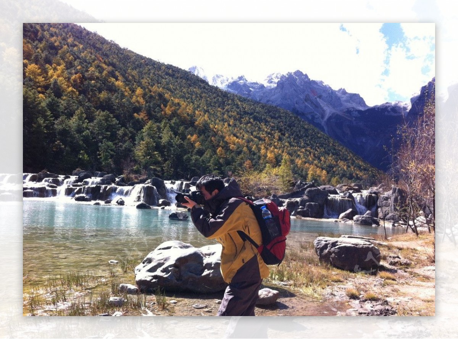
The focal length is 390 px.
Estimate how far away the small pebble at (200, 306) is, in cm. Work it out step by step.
Edges: (192, 305), (207, 306)
Physical size ≈ 15.4 cm
Apparent size = sqrt((207 - 192)^2 + (306 - 305)^2) = 15 px
Distance from the camera = focal length * physical size / apparent size = 390 * 15.4 / 15 = 400.4 cm
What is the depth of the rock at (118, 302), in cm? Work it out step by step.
Edges: (108, 299), (126, 301)
Physical size ≈ 18.4 cm
Apparent size = sqrt((126 - 108)^2 + (301 - 299)^2) = 18 px
Distance from the camera = focal length * physical size / apparent size = 390 * 18.4 / 18 = 398.7 cm
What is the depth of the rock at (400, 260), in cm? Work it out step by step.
Edges: (386, 260), (410, 261)
Physical size ≈ 32.4 cm
Apparent size = sqrt((410 - 386)^2 + (261 - 260)^2) = 24 px
Distance from the camera = focal length * physical size / apparent size = 390 * 32.4 / 24 = 526.5 cm
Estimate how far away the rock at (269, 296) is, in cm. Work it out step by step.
Edges: (258, 296), (278, 296)
Physical size ≈ 21.8 cm
Apparent size = 278 - 258 = 20 px
Distance from the camera = focal length * physical size / apparent size = 390 * 21.8 / 20 = 425.1 cm
